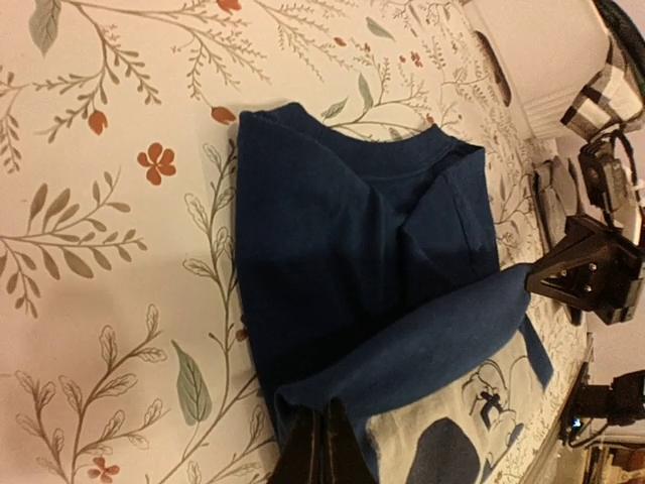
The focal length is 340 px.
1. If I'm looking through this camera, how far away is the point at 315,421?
85 mm
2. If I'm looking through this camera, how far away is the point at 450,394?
197 mm
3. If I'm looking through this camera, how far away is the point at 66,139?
104 mm
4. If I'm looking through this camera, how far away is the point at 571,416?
416 mm
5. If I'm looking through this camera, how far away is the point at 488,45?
402 mm
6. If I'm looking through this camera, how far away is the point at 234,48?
155 mm
